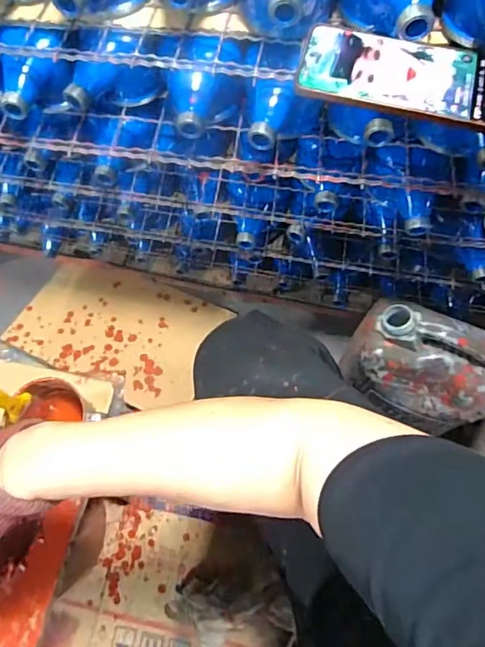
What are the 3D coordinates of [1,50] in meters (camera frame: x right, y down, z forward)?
(-0.223, -0.253, 0.396)

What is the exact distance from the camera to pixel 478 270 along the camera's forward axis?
576mm

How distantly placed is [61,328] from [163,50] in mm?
613

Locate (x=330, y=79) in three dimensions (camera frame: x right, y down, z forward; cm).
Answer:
(7.0, -19.8, 36.1)

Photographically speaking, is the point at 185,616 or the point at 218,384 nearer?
the point at 218,384

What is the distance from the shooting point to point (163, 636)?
0.747 meters

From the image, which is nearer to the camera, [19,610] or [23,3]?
[23,3]

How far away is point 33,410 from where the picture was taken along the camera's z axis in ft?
1.863

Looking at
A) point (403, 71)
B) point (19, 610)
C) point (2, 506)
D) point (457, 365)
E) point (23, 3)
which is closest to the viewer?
point (2, 506)

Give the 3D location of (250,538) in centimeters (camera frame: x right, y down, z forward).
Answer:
(0.9, 33.5, 78.4)

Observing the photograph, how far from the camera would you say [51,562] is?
22.34 inches

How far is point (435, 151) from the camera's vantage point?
18.39 inches

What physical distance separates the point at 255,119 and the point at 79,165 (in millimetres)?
294

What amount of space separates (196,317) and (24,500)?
0.619 m

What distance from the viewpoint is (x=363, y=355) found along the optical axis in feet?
2.205

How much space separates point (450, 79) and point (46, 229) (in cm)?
67.3

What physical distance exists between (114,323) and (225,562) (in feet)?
1.489

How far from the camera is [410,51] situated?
373mm

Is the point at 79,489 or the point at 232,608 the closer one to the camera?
the point at 79,489

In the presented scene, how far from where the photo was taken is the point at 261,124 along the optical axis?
403mm

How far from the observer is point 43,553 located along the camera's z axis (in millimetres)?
568

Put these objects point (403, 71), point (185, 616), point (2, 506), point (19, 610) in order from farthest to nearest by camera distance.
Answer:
point (185, 616) → point (19, 610) → point (403, 71) → point (2, 506)

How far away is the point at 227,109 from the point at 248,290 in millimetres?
387
